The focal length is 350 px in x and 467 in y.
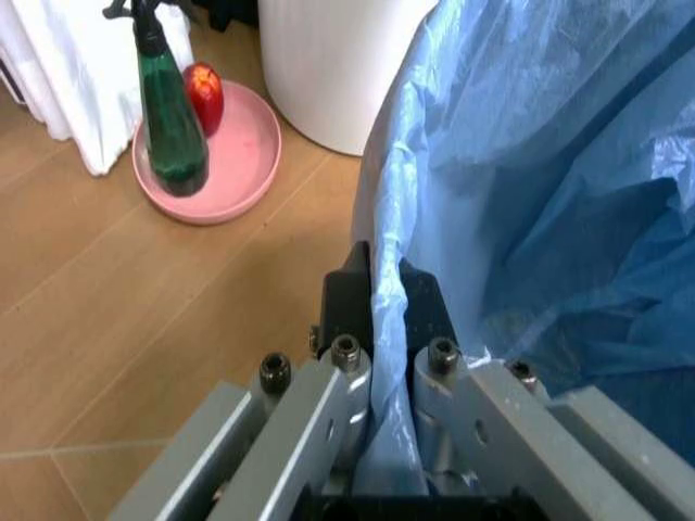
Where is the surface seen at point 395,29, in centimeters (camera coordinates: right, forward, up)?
(6.4, 44.8, 22.3)

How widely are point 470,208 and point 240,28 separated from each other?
2.088ft

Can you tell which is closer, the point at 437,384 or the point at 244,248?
the point at 437,384

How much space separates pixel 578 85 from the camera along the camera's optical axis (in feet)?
0.572

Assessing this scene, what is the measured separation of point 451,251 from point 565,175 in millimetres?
72

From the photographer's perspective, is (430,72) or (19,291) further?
(19,291)

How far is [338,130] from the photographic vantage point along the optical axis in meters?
0.564

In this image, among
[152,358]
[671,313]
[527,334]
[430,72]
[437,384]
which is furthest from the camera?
[152,358]

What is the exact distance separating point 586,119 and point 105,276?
522mm

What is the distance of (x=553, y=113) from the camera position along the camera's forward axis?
0.600ft

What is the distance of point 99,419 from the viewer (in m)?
0.394

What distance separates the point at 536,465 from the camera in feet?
0.201

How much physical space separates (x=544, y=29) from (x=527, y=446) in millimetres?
157

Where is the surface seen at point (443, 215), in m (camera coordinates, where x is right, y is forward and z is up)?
(0.058, 0.208, 0.021)

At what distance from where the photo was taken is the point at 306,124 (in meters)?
0.578

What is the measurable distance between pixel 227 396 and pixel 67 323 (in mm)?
466

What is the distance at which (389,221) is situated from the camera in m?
0.104

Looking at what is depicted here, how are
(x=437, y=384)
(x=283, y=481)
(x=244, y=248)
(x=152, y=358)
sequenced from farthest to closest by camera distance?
(x=244, y=248), (x=152, y=358), (x=437, y=384), (x=283, y=481)

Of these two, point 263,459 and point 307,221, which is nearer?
point 263,459

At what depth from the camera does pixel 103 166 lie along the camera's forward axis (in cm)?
50.0

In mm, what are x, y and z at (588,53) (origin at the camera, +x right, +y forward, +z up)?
(115, 166, 75)

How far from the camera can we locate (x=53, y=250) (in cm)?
46.0

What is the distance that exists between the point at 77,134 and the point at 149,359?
0.245 meters
